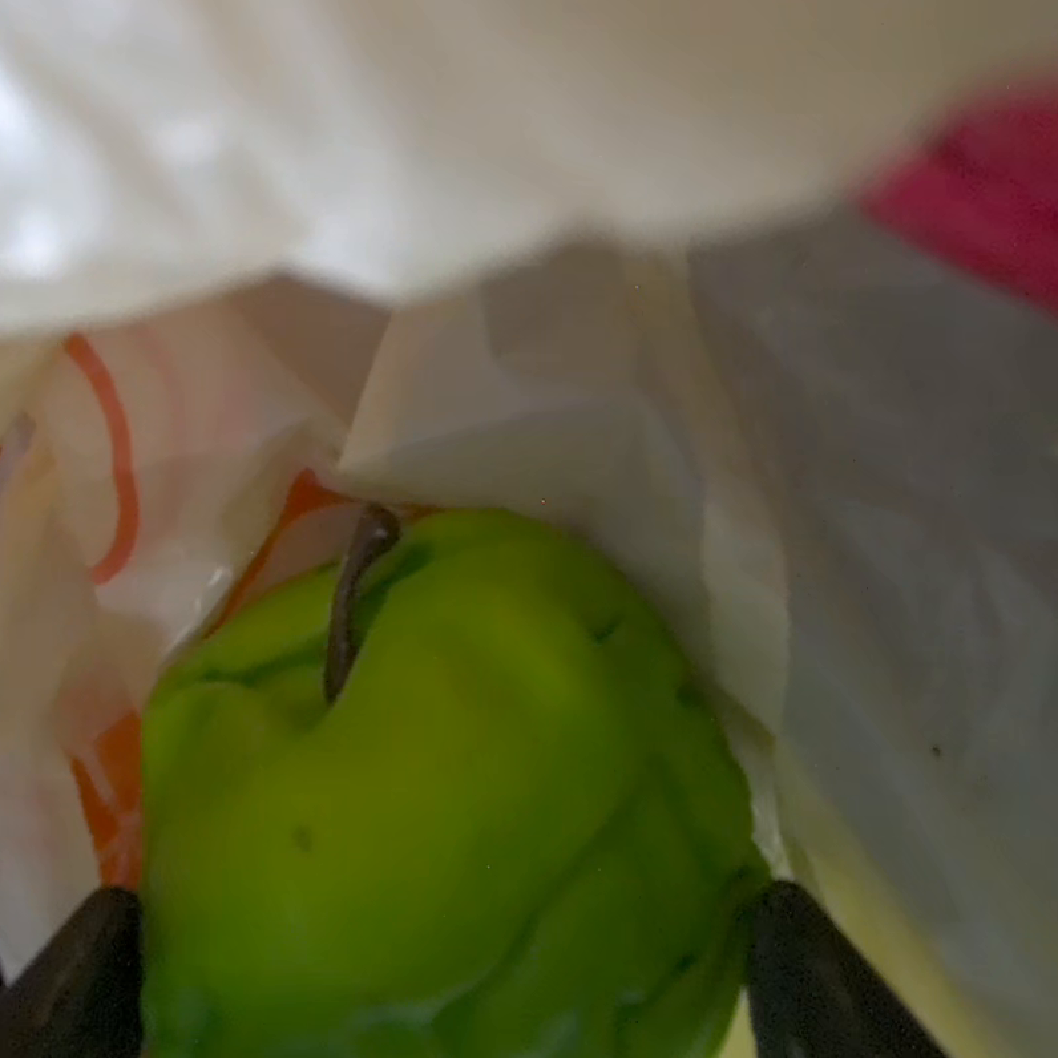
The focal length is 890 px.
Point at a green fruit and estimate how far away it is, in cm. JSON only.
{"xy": [455, 879], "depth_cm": 8.4}
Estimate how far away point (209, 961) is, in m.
0.087
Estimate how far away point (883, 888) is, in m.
0.108
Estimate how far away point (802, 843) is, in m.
0.110
